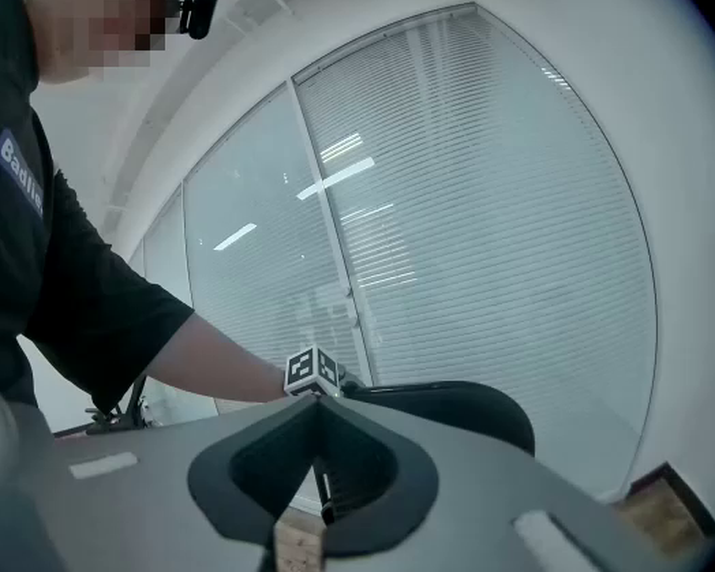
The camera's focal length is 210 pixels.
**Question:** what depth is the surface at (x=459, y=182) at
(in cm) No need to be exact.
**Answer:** Its depth is about 63 cm.

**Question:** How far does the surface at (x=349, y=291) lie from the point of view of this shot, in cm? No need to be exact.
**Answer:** 74 cm or so.

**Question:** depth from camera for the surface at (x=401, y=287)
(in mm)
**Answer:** Looks like 691 mm.

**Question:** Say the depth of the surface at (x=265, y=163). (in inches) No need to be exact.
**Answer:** About 35 in.

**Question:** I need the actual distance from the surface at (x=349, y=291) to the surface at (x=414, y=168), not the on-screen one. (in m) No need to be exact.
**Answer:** Approximately 0.49 m.

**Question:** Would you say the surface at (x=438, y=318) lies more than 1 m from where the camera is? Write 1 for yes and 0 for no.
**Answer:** 0

